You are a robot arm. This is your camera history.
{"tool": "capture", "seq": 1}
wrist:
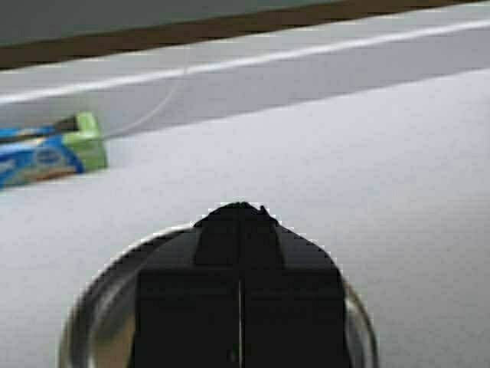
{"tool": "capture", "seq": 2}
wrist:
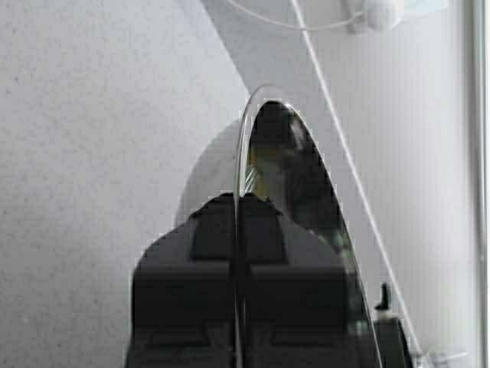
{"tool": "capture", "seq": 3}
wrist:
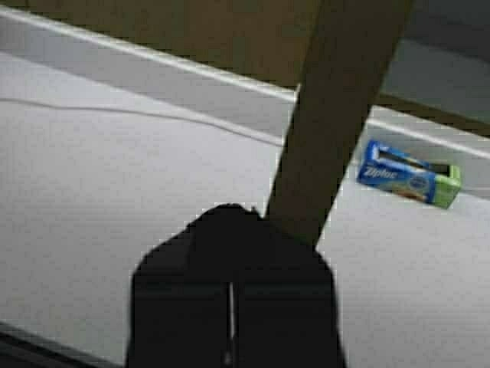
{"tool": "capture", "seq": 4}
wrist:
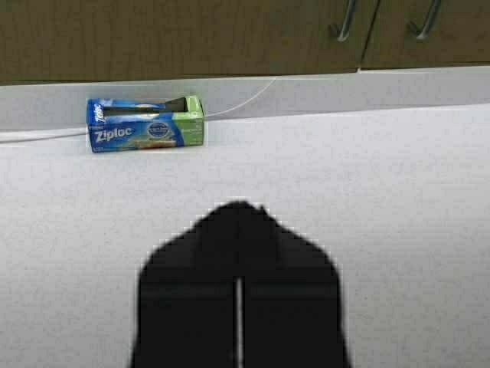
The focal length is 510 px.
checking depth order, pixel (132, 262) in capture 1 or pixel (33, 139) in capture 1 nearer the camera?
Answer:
pixel (132, 262) in capture 1
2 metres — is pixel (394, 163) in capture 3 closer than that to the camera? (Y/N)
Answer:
Y
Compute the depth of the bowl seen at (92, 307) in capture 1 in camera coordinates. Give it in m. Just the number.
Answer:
0.503
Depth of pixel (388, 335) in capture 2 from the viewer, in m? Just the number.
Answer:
0.835
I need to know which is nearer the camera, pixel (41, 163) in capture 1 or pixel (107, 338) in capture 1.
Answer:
pixel (107, 338) in capture 1
